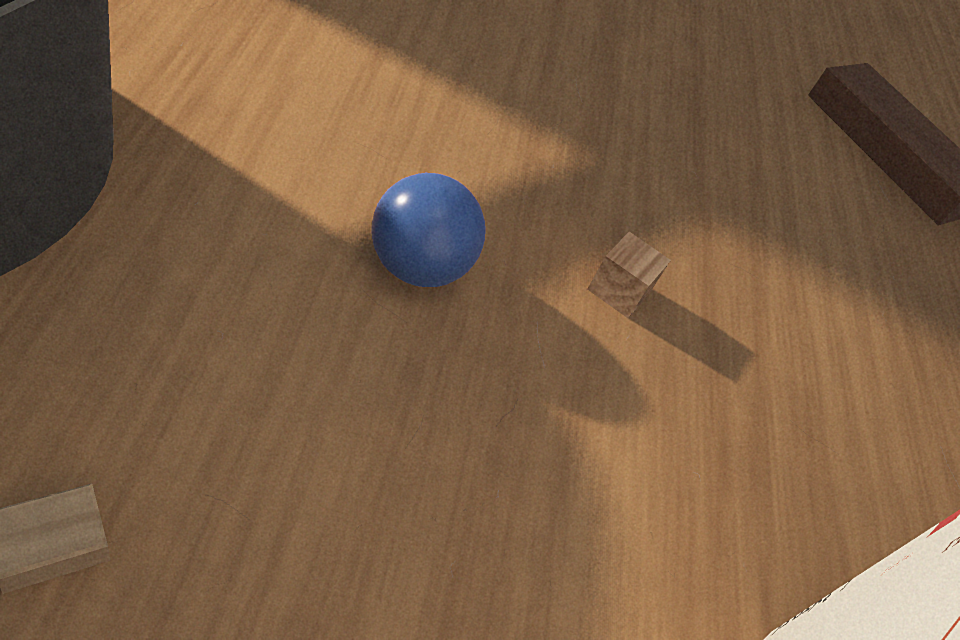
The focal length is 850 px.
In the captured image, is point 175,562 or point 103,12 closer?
point 175,562

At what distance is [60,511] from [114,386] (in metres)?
0.050

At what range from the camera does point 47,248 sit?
29.5cm

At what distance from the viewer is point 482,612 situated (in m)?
0.256

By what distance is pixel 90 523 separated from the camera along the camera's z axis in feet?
0.755

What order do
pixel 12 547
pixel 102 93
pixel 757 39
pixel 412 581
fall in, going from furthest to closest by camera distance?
pixel 757 39 > pixel 102 93 > pixel 412 581 > pixel 12 547

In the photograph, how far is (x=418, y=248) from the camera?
0.300m

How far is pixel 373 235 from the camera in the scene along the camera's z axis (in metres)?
0.313

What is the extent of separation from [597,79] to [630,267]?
0.160 metres

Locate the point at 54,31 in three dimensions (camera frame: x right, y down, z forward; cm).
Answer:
(-12.2, -8.3, 24.3)

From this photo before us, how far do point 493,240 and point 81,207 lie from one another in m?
0.158

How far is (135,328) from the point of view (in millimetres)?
285

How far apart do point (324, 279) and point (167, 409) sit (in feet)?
0.256

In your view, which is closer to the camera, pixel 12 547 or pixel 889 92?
pixel 12 547

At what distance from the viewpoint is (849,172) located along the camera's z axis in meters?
0.465

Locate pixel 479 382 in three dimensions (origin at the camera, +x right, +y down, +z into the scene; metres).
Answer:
(0.000, 0.023, 0.309)

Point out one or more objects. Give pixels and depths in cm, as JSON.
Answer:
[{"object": "ball", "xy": [428, 230], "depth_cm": 29.8}]

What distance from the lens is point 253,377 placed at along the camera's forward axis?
0.285 meters
